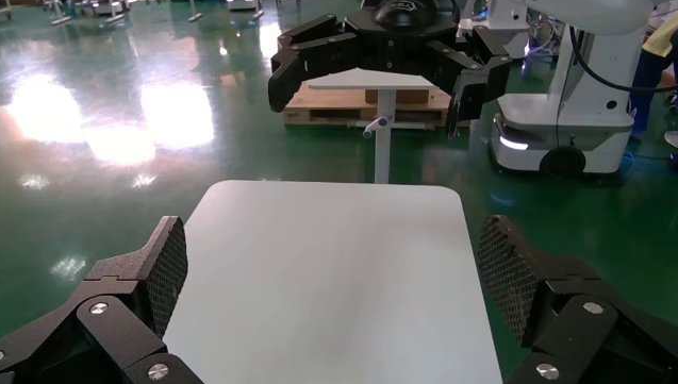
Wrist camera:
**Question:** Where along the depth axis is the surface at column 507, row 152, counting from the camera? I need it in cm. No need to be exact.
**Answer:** 191 centimeters

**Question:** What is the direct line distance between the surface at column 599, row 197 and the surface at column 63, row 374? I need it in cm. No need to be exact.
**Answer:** 199 centimeters

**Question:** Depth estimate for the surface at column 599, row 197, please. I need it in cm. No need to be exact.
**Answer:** 180 centimeters

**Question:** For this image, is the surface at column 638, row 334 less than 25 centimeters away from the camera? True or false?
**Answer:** True

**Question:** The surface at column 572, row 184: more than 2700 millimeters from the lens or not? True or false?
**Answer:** False

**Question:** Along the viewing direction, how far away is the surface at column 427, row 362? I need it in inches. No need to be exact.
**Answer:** 25 inches

